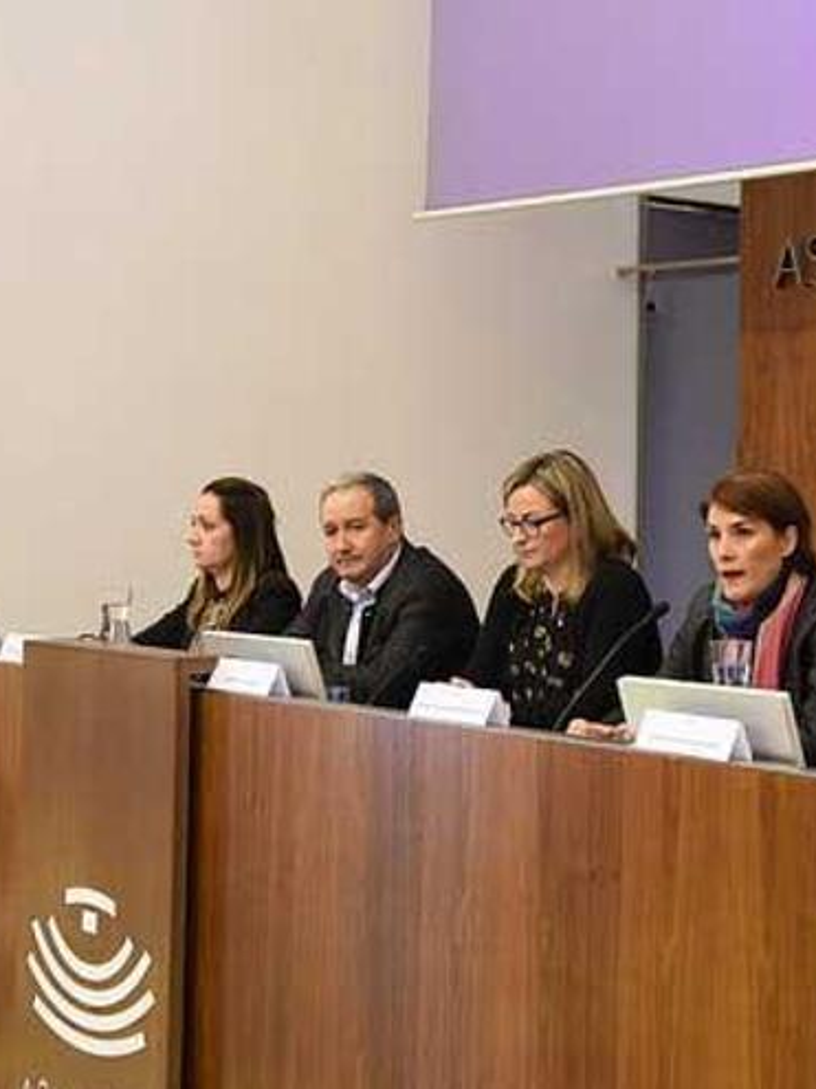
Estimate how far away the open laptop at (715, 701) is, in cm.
255.7
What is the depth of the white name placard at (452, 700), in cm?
294.9
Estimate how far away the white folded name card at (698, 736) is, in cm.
259.6
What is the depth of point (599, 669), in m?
3.62
